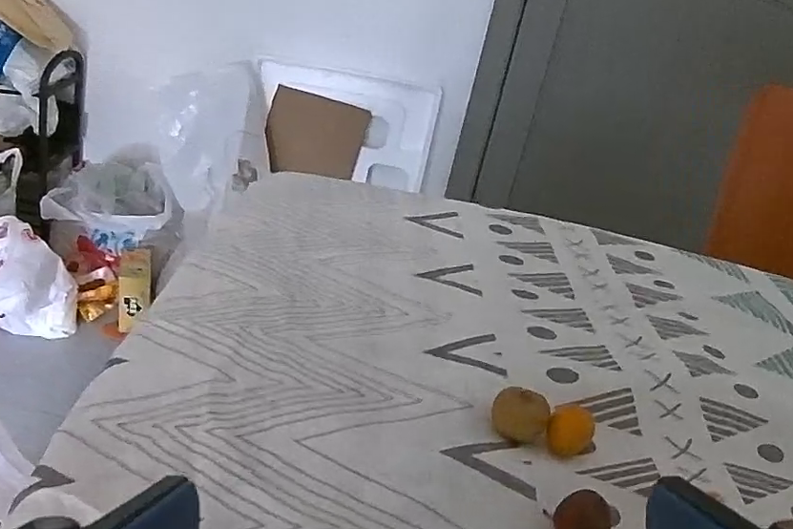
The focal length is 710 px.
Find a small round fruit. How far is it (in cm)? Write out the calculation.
Location: (519, 412)
Opposite edges: (491, 407), (547, 422)
Size in pixels = sqrt((547 - 491)^2 + (422 - 407)^2) = 58 px
Actual size ≈ 2.8 cm
Distance from the camera = focal length * actual size / size in pixels = 710 * 2.8 / 58 = 34.3 cm
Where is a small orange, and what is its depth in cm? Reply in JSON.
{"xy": [573, 425], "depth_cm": 33.6}
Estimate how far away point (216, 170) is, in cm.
155.6
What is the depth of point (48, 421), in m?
1.220
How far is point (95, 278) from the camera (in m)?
1.486
